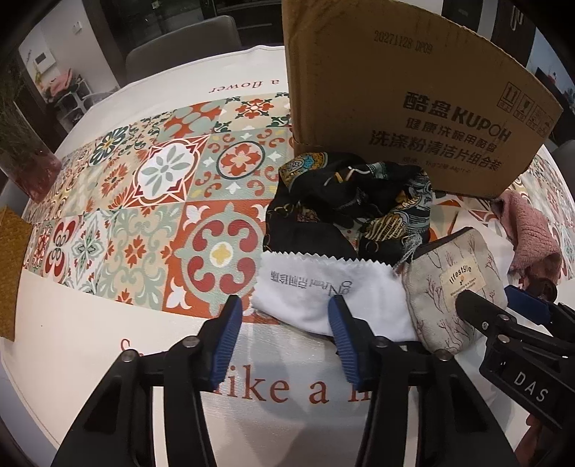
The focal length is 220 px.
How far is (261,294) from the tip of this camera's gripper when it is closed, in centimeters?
1.5

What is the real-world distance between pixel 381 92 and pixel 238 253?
0.148 meters

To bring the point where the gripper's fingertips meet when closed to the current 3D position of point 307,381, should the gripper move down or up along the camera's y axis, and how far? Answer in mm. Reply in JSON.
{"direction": "down", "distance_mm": 55}

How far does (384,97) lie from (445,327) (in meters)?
0.141

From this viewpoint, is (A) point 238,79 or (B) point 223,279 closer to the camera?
(B) point 223,279

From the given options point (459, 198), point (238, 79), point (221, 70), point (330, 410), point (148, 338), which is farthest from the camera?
point (221, 70)

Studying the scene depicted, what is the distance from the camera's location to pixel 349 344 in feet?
0.267

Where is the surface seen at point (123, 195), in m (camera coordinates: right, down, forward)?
(-0.192, -0.058, 0.206)

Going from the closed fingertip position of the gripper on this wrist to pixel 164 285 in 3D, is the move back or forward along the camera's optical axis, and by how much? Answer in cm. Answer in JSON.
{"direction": "forward", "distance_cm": 2.9}

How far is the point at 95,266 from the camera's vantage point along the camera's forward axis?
17.2 cm

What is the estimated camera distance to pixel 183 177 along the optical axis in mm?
205

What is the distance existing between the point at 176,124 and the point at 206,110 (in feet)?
0.150

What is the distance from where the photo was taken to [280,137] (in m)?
0.216

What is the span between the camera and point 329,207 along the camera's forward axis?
0.425 ft

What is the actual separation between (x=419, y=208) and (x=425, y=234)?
0.017m

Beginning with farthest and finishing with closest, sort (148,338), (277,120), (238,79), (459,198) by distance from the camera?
(238,79), (277,120), (459,198), (148,338)

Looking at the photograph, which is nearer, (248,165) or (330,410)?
(330,410)

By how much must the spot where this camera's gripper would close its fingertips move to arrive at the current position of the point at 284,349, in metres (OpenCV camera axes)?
(0.000, 0.035, 0.005)

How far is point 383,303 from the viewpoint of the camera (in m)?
0.117

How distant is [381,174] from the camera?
12.1 cm

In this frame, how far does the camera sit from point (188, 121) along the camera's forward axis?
0.252 meters

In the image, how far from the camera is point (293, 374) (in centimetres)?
12.8

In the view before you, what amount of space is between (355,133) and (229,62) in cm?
43.1

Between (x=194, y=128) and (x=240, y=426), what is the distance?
1.039 ft

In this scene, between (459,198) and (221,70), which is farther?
(221,70)

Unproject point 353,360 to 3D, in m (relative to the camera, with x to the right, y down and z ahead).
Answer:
(0.026, 0.044, 0.073)

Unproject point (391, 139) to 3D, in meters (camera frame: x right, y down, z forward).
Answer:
(0.073, -0.072, 0.127)
